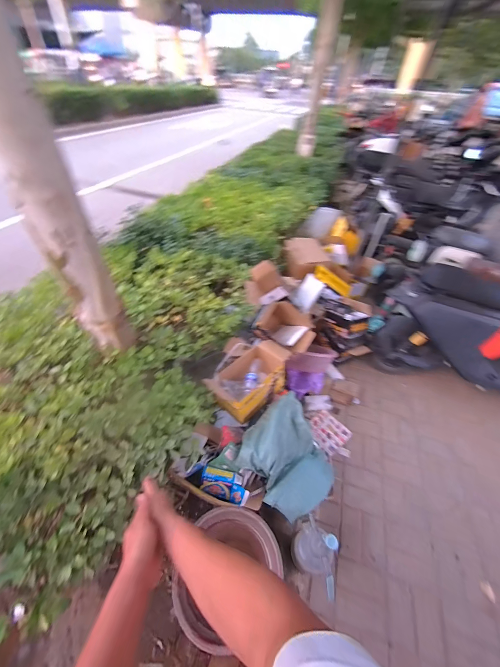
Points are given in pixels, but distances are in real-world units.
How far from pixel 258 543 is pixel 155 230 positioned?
2184 mm

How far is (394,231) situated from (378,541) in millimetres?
2381

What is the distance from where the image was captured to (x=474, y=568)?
1078mm

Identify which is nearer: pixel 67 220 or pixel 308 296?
pixel 67 220

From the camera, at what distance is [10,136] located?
0.68m

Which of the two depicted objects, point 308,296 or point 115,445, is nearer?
point 115,445

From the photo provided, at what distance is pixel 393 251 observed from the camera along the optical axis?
2.25 m

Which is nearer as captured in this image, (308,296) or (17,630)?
(17,630)

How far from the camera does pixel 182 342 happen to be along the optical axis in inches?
52.79

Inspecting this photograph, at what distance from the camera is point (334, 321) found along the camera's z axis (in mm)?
1673

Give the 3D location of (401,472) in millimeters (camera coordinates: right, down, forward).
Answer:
(772, 711, 1347)

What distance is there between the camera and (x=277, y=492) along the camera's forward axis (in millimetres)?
1087

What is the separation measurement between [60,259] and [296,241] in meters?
1.92

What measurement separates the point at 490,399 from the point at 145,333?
6.823 feet

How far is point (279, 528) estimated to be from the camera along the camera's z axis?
1195 mm

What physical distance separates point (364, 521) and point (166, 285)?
1635mm

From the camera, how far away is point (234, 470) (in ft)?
3.62

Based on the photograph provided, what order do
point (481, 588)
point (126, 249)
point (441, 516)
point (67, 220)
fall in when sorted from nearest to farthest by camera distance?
point (67, 220) < point (481, 588) < point (441, 516) < point (126, 249)

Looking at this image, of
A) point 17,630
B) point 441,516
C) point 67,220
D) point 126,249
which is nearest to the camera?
point 67,220

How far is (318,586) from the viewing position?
3.420 feet

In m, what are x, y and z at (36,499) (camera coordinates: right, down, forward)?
(-0.704, 0.548, 0.871)

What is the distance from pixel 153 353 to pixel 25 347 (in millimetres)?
607

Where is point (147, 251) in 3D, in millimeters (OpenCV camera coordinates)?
(-798, -638, 2046)
